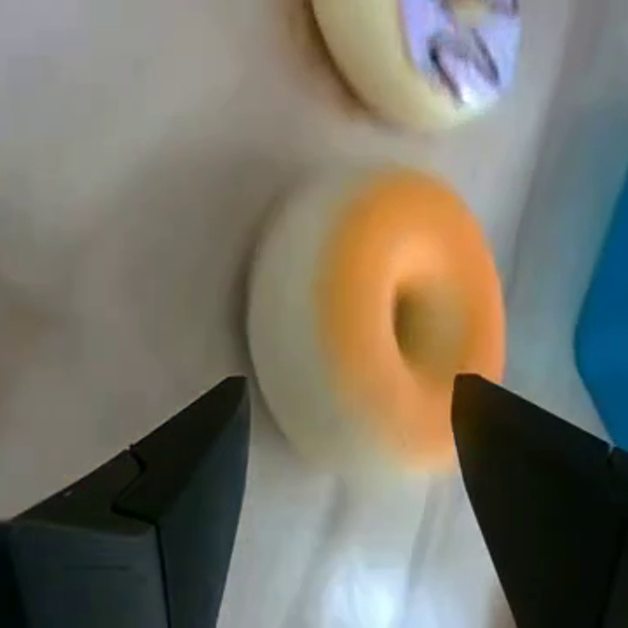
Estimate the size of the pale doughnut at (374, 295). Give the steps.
Actual size ≈ 7.0 cm
Edges: (367, 169), (383, 471)
Size in the image = sqrt((383 - 367)^2 + (471 - 169)^2) = 302 px
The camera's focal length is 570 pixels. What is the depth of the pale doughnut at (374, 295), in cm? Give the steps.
Distance = focal length * actual size / size in the image = 570 * 7.0 / 302 = 13.2 cm
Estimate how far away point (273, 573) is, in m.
0.140
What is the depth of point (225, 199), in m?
0.136
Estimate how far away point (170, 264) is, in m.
0.125
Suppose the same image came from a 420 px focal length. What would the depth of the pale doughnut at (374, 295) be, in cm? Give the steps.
Distance = focal length * actual size / size in the image = 420 * 7.0 / 302 = 9.7 cm
